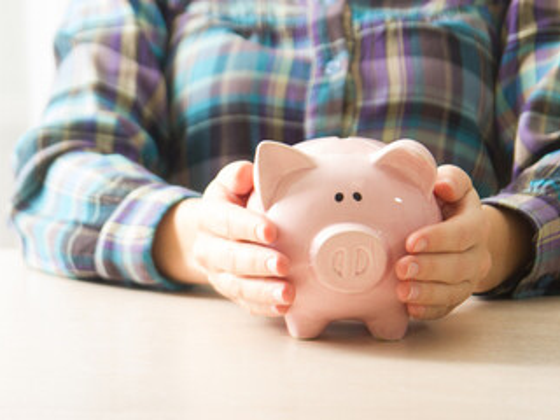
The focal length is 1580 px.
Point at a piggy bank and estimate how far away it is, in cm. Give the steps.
Position in the image: (345, 224)
Edge pixels: (342, 139), (349, 319)
Apparent size = √((349 − 342)² + (319 − 139)²) = 180 px
Actual size ≈ 12.3 cm
Distance = focal length × actual size ÷ apparent size = 1580 × 12.3 ÷ 180 = 108.0 cm
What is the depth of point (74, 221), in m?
1.465
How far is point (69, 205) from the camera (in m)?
1.485
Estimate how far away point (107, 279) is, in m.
1.433
